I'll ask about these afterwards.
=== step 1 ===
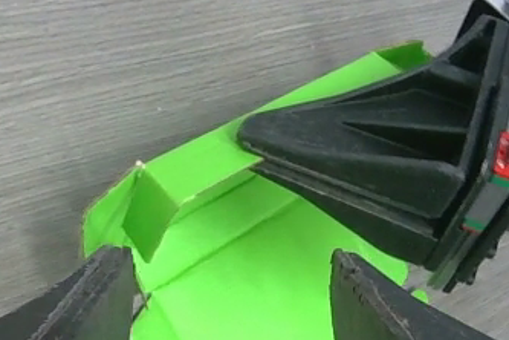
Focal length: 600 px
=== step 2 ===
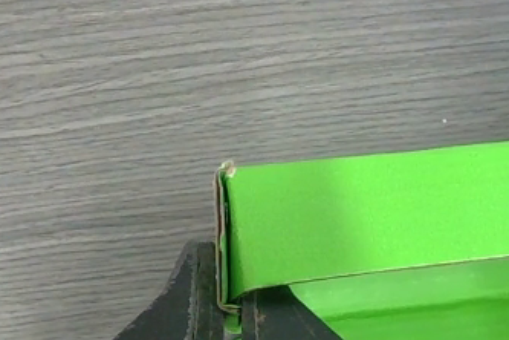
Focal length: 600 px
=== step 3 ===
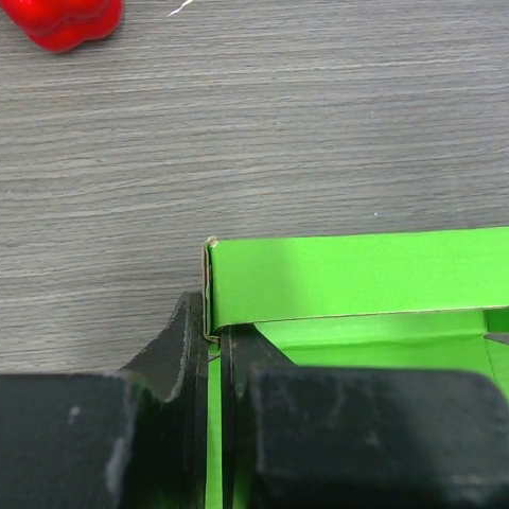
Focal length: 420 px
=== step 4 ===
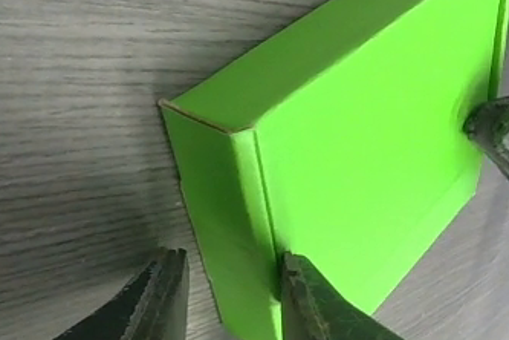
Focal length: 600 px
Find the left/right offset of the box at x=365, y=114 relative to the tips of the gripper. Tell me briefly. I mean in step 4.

35 mm right to line up with the box at x=365, y=114.

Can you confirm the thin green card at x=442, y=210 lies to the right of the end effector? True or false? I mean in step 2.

true

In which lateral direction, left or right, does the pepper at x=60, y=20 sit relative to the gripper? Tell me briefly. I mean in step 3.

Left, no doubt.

